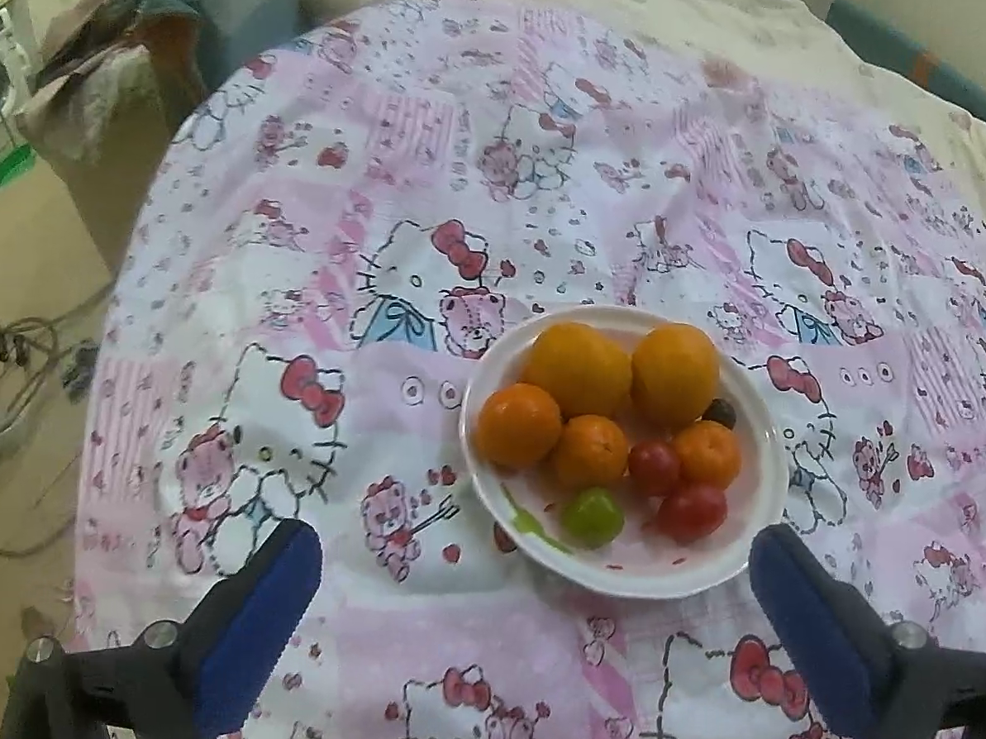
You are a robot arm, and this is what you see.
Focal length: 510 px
In which direction, left or right, would the small red tomato seen at x=652, y=464 travel across the frame if it were taken away from the middle?
Answer: right
Starting from the middle of the photo, should the arm slide left or right to avoid the small red tomato seen at x=652, y=464?
Answer: left
